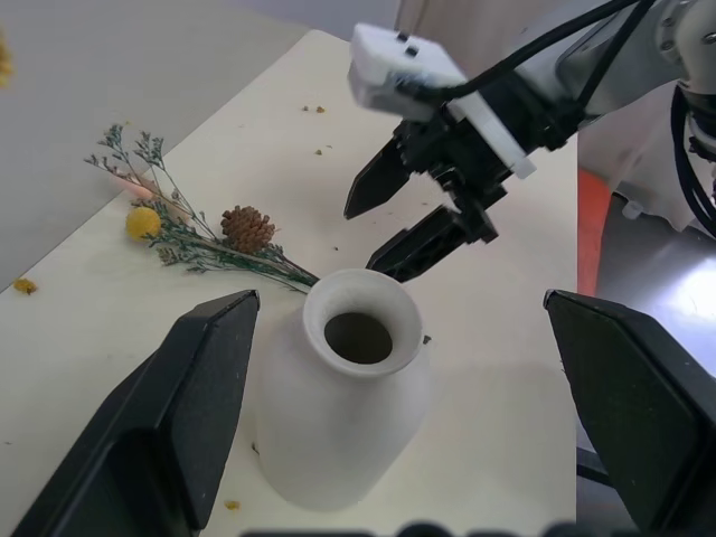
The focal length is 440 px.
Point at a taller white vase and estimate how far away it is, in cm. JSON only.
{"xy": [344, 397], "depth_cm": 17.1}
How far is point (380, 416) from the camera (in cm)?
18.1
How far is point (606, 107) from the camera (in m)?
0.23
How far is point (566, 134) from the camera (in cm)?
23.6
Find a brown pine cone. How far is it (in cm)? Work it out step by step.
Position in the image: (247, 229)
Edge pixels: (224, 219), (269, 241)
Span in the image = sqrt((269 - 224)^2 + (241 - 219)^2) = 50 px
True span ≈ 3.8 cm
Depth = focal length * true span / span in the image = 440 * 3.8 / 50 = 33.4 cm
